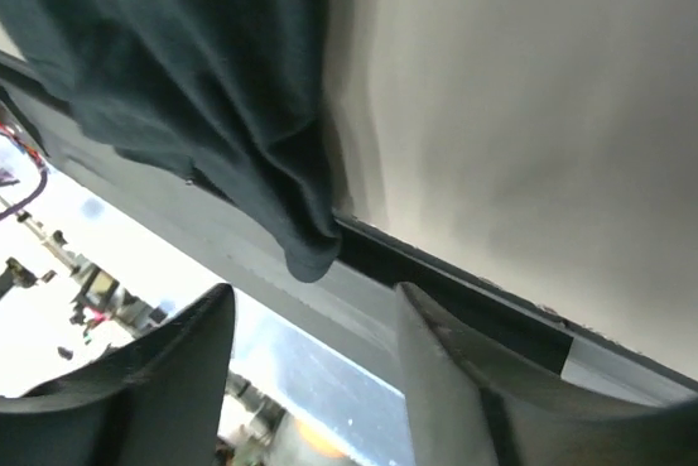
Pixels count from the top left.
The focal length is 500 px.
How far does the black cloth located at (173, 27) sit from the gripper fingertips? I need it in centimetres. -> Something like 8.1cm.
